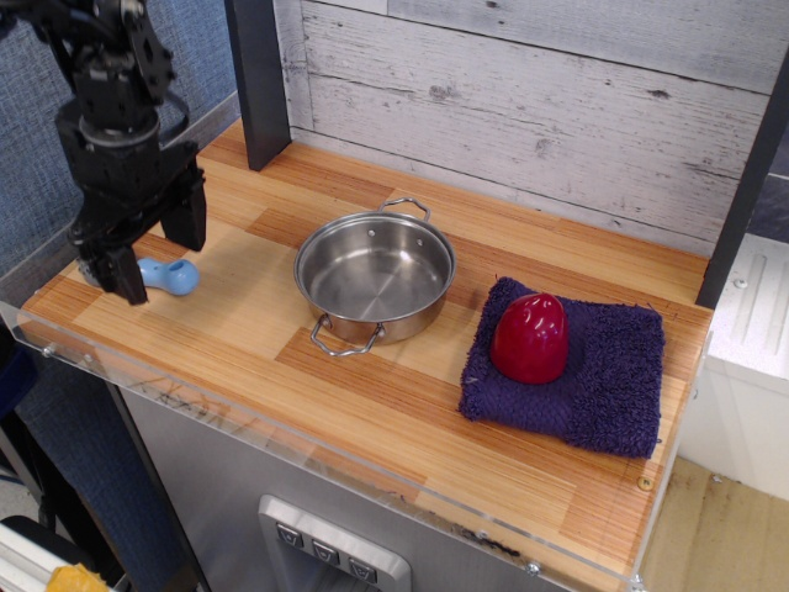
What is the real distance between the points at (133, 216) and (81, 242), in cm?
4.6
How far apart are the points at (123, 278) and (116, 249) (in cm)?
1.9
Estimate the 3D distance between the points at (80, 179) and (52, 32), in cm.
9.3
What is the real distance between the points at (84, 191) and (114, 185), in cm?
2.3
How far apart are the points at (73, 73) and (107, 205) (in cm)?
7.7
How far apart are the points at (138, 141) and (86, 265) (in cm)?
7.6
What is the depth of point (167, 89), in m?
0.399
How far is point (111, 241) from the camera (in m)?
0.416
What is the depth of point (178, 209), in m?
0.469
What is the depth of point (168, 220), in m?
0.482
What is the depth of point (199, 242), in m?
0.484
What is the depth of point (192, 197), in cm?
45.6
